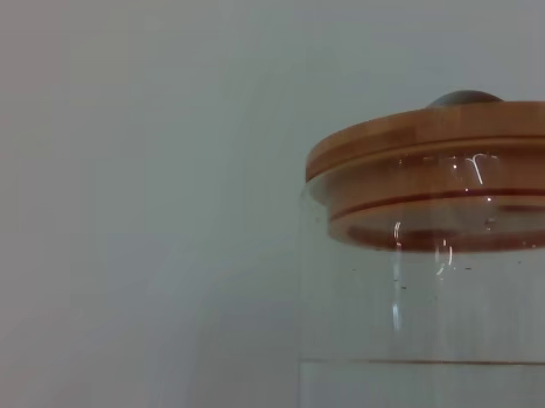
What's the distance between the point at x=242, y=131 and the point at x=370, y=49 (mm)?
Roughly 98 mm.
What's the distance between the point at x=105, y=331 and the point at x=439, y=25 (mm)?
Roughly 279 mm.
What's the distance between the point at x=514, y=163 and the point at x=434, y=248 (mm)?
Roughly 54 mm.
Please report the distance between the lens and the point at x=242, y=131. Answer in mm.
Maybe 427 mm.
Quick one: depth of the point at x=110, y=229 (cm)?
40.5 cm from the camera.
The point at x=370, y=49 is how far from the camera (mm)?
448 mm.
